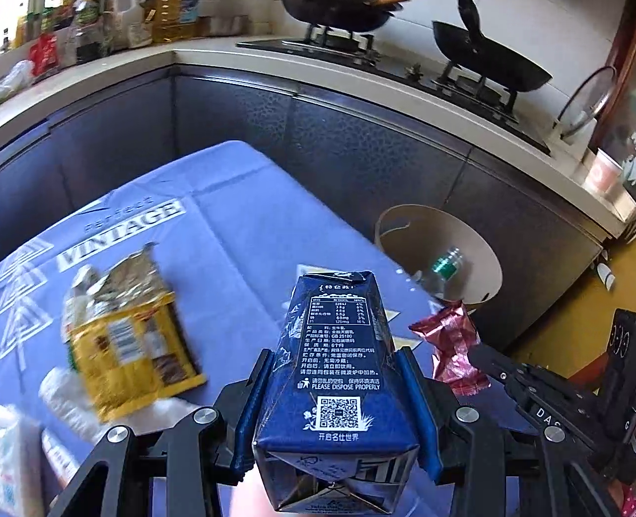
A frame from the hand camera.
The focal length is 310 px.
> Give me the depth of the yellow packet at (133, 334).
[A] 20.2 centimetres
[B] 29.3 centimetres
[A] 20.2 centimetres
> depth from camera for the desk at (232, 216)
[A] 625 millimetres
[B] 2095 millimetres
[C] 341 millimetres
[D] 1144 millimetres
[C] 341 millimetres
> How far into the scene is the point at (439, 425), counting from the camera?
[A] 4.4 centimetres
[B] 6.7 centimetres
[B] 6.7 centimetres
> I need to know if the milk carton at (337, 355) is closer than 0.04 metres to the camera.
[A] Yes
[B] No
[B] No
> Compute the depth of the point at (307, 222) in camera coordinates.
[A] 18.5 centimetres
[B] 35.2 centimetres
[B] 35.2 centimetres
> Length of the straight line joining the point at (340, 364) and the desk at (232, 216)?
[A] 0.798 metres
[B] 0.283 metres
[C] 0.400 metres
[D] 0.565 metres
[B] 0.283 metres
